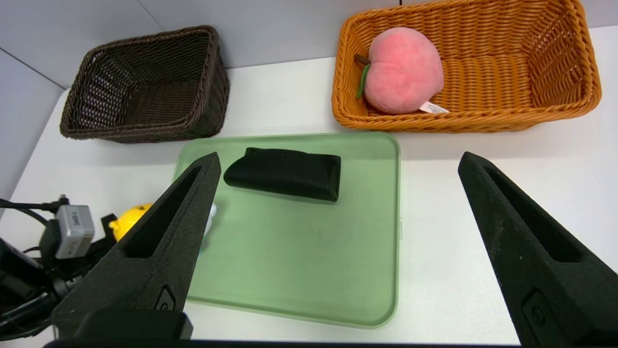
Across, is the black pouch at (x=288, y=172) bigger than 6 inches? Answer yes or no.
no

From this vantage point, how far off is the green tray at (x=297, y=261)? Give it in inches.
About 17.2 inches.

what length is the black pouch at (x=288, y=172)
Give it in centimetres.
It's 16.7 centimetres long.

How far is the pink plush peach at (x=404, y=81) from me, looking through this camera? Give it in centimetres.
Its depth is about 40.2 centimetres.

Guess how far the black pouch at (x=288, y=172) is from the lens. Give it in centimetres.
The depth is 45.0 centimetres.

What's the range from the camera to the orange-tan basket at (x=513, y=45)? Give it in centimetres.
The orange-tan basket at (x=513, y=45) sits about 44.8 centimetres away.

